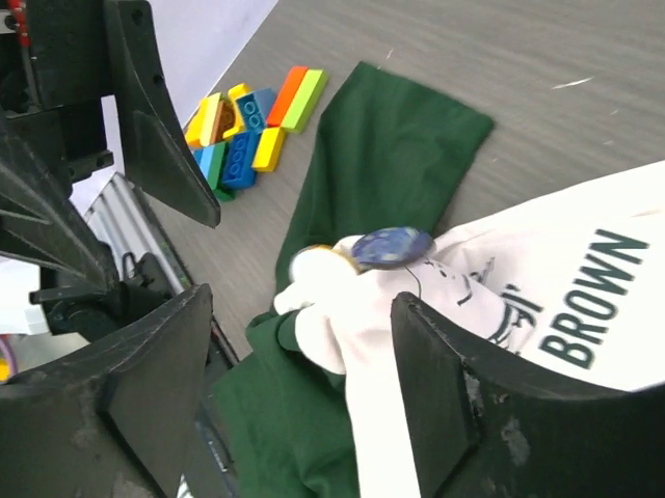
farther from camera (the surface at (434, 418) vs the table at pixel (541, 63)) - The table at pixel (541, 63).
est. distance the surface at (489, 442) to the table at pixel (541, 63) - 38 cm.
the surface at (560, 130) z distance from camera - 35 cm.
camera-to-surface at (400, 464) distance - 33 cm.
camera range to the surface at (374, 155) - 43 cm.
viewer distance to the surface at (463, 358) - 9 cm.
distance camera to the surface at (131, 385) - 8 cm.
